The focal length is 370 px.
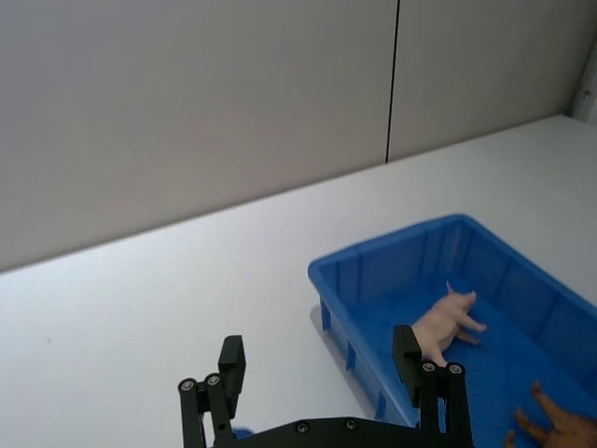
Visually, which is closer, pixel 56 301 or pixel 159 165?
pixel 56 301

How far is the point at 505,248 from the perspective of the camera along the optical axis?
0.33m

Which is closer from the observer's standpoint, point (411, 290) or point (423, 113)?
point (411, 290)

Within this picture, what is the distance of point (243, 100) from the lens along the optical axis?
18.62 inches

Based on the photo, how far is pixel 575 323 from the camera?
0.916 ft

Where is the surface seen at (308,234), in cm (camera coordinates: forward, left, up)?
(47.4, -1.0, -2.0)

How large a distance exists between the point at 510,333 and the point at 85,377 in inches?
15.10

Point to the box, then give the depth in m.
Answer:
(393, 247), 0.345 m

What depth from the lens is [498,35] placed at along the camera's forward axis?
1.916 ft

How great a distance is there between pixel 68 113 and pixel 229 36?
0.20 meters

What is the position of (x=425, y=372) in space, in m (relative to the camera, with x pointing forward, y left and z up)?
(0.157, -0.054, -0.066)

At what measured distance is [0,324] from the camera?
14.64 inches

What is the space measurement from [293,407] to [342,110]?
1.313 feet

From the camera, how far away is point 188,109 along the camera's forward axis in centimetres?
45.1

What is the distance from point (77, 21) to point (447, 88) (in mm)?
517

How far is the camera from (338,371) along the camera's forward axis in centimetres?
32.3

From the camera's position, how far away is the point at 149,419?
0.961ft

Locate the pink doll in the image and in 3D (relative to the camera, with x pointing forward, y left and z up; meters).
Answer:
[446,318], at (0.318, -0.127, -0.087)

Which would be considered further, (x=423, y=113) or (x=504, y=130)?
(x=504, y=130)
